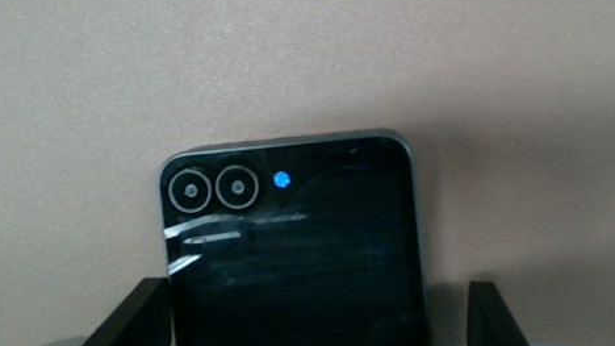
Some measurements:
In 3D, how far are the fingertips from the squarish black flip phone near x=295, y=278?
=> roughly 31 mm
